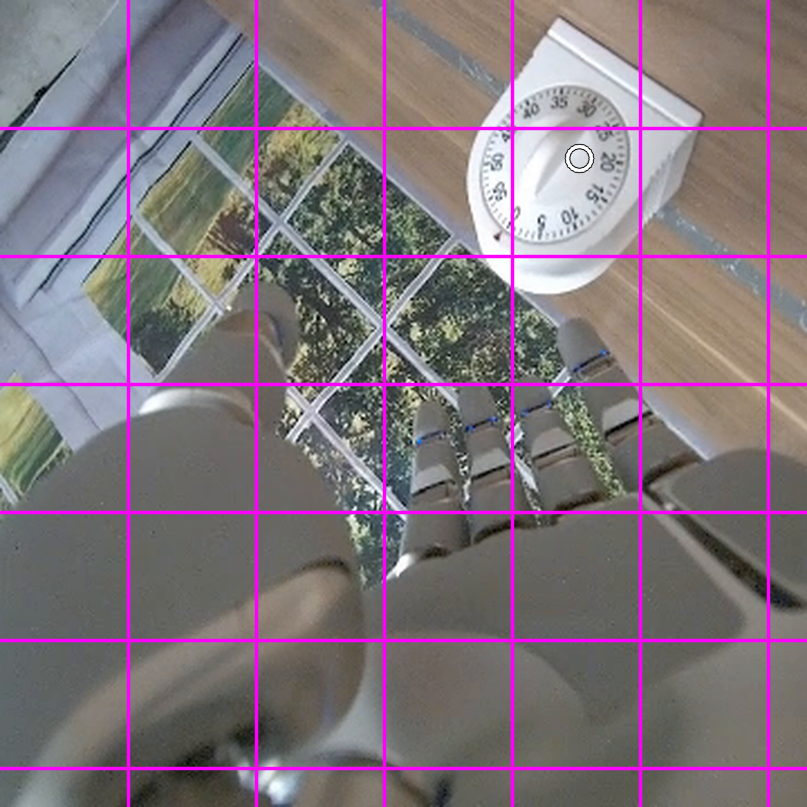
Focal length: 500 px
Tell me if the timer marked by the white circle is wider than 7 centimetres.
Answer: Yes.
